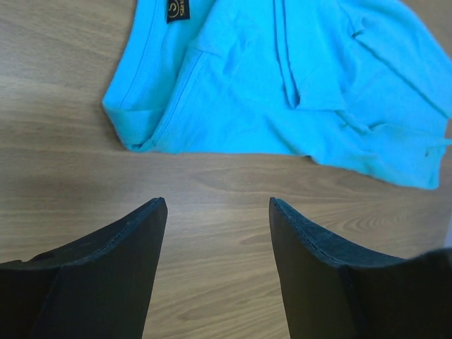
How far past the fingertips, in the pointing direction, is the t-shirt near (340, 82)?
Options: 76.1 centimetres | 19.0 centimetres | 38.0 centimetres
Answer: 19.0 centimetres
Within 3 centimetres, is the end effector aimed at the small dark label?
Options: No | Yes
Answer: No
How deep is the small dark label relative to the fingertips, in the gripper's pointing direction?
Options: 8.9 centimetres | 13.4 centimetres
Answer: 13.4 centimetres
